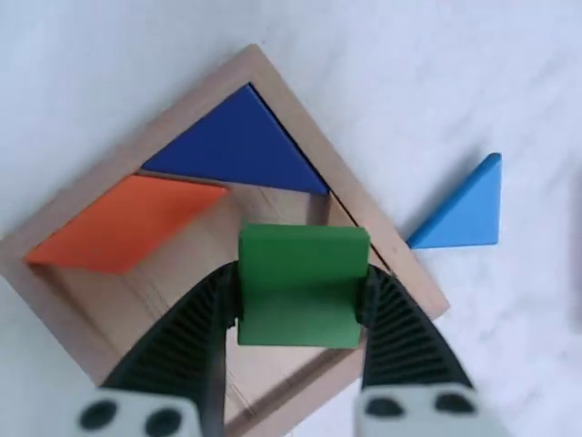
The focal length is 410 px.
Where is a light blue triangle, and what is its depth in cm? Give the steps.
Pixel: (464, 209)
Endpoints: (449, 193), (498, 242)
Apparent span = sqrt((498 - 449)**2 + (242 - 193)**2) = 69 px
Real span ~ 2.7 cm
Distance from the camera = focal length * real span / apparent span = 410 * 2.7 / 69 = 16.0 cm
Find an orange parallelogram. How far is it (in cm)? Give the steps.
Pixel: (123, 223)
Endpoints: (103, 194), (148, 254)
Apparent span = sqrt((148 - 103)**2 + (254 - 194)**2) = 75 px
Real span ~ 2.6 cm
Distance from the camera = focal length * real span / apparent span = 410 * 2.6 / 75 = 14.2 cm
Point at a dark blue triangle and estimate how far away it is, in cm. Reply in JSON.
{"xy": [238, 147], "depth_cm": 14.7}
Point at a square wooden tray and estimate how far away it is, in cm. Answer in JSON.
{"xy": [64, 299], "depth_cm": 14.9}
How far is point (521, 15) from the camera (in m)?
0.168
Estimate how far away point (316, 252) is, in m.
0.116
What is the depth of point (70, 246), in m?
0.146
